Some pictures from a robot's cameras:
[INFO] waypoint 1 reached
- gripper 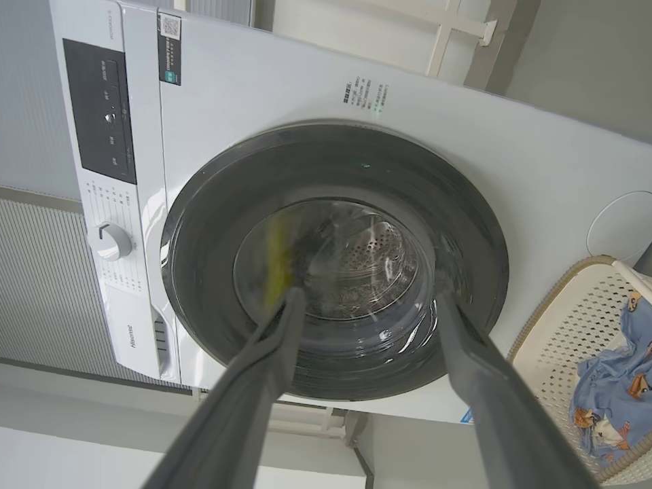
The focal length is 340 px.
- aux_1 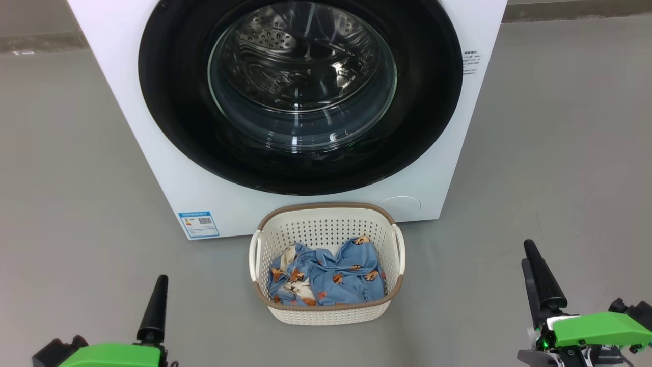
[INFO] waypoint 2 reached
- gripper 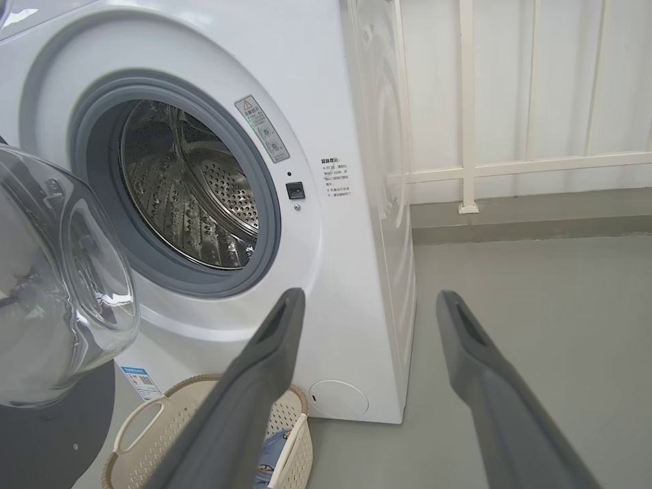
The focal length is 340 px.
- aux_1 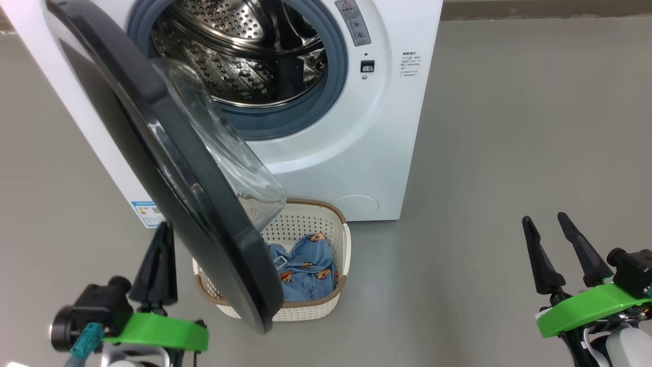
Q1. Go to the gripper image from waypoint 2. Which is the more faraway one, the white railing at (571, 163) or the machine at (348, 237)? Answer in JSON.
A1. {"value": "white railing"}

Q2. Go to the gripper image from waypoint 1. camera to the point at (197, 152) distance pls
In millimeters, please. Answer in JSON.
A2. {"value_mm": 406}

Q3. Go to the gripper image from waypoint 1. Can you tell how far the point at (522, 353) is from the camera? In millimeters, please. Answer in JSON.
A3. {"value_mm": 515}

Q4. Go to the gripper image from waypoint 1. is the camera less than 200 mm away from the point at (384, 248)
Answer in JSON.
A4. {"value": false}

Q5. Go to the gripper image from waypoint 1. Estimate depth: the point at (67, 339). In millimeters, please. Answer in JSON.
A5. {"value_mm": 1723}

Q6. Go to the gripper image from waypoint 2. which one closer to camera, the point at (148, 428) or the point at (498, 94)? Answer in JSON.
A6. {"value": "point at (148, 428)"}

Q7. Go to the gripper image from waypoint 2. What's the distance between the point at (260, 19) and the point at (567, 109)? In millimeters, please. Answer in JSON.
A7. {"value_mm": 1070}

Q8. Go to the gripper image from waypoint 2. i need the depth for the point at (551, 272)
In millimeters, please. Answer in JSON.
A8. {"value_mm": 881}

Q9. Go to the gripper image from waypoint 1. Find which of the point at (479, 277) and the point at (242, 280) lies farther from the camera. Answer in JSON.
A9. {"value": "point at (242, 280)"}

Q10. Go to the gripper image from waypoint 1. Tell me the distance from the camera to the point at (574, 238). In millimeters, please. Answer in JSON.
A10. {"value_mm": 427}

